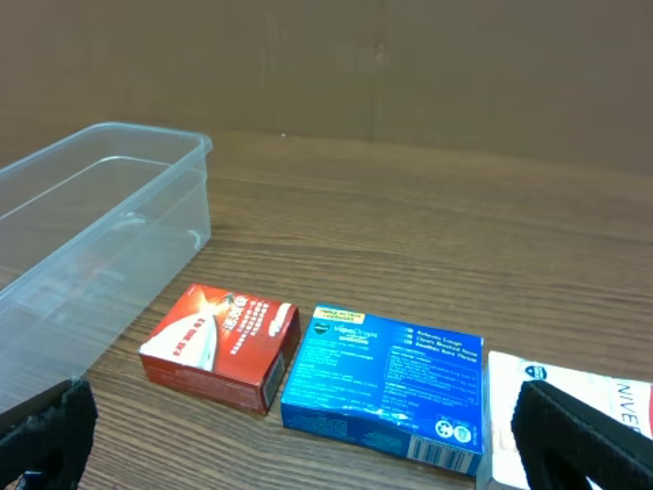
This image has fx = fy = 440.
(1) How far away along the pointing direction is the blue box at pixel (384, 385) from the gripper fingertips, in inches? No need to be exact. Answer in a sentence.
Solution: Counting only the direction the gripper points, the blue box at pixel (384, 385) is ahead of the jaw tips by 5in.
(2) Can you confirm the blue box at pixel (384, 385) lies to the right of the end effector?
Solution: Yes.
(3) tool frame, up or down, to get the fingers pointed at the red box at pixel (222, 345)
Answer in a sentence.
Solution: In the tool frame, pointing straight at the red box at pixel (222, 345) requires the gripper to move down.
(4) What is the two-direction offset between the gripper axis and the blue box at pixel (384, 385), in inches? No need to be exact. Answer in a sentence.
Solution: In gripper coordinates, pointing the fingers straight at the blue box at pixel (384, 385) calls for a shift of 2in to the right and 4in down.
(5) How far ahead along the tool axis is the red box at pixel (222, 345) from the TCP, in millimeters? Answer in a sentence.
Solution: The red box at pixel (222, 345) lies ahead of the gripper tips, along the gripper axis, by 159mm.
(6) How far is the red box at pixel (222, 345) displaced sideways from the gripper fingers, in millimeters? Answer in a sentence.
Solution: The off-center distance of the red box at pixel (222, 345) from the gripper centerline is 50mm to the left.
